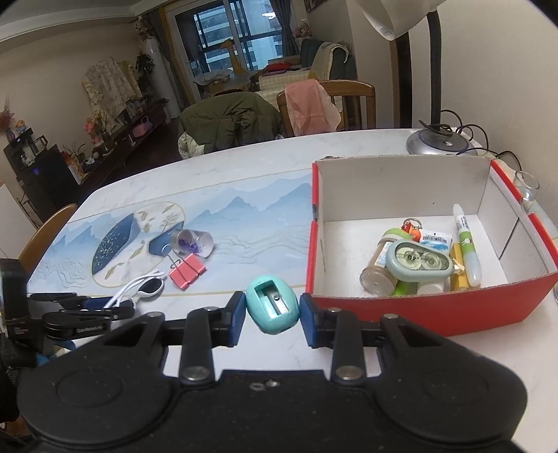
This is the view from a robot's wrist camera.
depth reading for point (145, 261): 17.3 in
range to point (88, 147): 99.5 in
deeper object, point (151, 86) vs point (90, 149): point (151, 86)
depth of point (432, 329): 8.6 in
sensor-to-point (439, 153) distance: 17.6 in
